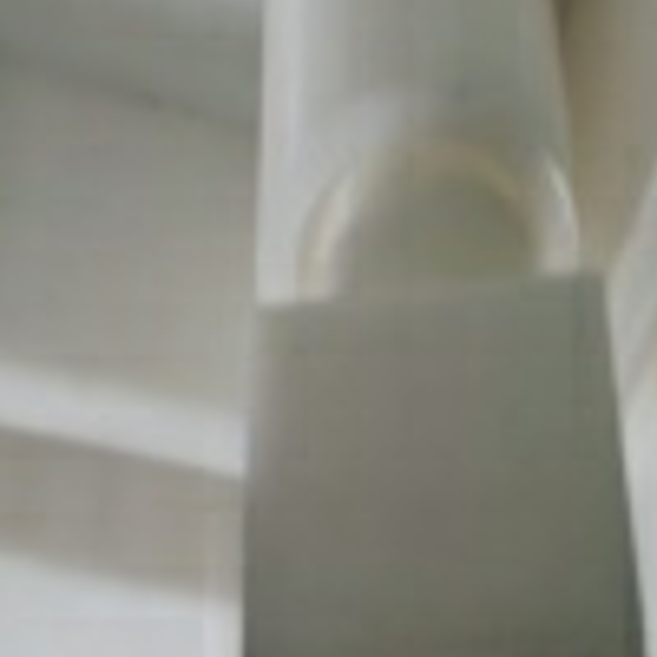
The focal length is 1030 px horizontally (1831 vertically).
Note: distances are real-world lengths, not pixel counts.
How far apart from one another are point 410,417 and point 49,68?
0.064m

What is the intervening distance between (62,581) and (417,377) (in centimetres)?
6.7

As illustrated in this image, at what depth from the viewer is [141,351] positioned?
0.114 m

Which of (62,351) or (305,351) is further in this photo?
(62,351)

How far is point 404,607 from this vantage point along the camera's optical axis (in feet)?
0.240

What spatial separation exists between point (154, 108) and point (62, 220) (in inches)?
0.57

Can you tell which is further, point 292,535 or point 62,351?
point 62,351

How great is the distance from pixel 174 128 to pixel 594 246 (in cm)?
5.1

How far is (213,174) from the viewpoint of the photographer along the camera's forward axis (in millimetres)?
124

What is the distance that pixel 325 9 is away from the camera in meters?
0.098

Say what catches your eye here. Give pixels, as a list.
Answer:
- leg [430, 305]

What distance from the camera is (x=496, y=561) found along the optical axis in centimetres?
7.4

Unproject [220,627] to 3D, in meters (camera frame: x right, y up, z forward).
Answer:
(-0.014, -0.022, 0.135)

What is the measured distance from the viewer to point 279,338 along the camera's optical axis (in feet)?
0.258

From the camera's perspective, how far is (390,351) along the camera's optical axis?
0.254 ft

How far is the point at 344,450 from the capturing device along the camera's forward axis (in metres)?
0.076

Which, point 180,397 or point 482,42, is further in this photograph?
point 180,397

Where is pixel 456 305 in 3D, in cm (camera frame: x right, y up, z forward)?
(1.0, 0.1, 7.8)
